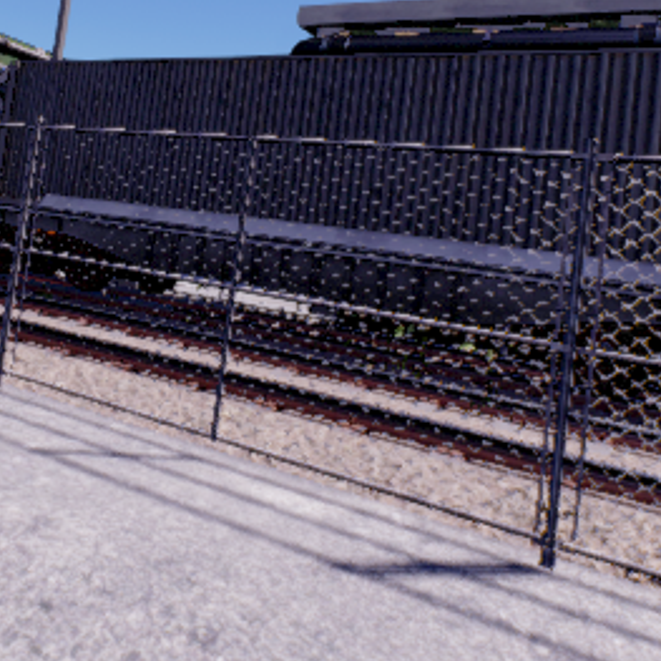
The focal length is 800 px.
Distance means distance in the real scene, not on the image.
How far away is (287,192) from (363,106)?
1577 millimetres

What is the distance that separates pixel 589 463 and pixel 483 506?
4.22ft

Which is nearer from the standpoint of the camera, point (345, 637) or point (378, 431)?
point (345, 637)

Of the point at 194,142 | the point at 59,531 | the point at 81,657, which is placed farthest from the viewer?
the point at 194,142

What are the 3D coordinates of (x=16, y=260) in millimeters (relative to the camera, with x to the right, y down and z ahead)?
(-2567, -556, 6283)

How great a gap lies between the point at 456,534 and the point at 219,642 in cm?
220

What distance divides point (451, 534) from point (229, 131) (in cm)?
799

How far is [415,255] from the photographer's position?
10.5 m

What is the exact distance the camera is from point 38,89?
13.1 m

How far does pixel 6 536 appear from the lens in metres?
3.67

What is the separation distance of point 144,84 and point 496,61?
5.42m

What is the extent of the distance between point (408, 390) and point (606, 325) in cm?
267

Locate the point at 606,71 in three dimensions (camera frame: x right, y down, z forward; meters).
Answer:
(3.10, -3.03, 9.75)

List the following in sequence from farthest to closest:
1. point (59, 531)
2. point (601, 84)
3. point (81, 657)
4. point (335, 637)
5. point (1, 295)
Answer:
point (1, 295) > point (601, 84) > point (59, 531) > point (335, 637) > point (81, 657)

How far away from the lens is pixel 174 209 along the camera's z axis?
39.4 ft

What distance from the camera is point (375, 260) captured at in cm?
1066

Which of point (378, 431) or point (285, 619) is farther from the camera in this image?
point (378, 431)

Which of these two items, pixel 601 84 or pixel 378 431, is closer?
pixel 378 431

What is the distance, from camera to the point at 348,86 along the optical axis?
1094 centimetres

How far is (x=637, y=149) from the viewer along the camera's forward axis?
9721 mm

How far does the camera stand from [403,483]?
5.61m

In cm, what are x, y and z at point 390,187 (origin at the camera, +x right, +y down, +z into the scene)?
(75, -192, 1078)

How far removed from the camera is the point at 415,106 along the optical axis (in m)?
10.6
